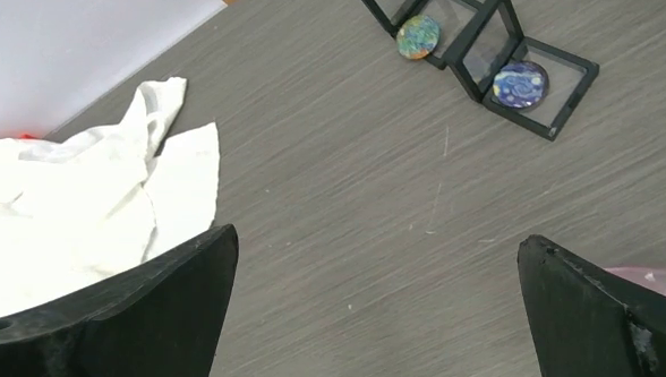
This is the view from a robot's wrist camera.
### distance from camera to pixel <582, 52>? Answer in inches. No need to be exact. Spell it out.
Fifteen inches.

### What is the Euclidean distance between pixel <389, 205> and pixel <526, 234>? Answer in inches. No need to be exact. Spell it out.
Five inches.

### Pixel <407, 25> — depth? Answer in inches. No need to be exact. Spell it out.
Eighteen inches.

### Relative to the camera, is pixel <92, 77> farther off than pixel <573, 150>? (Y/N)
Y.

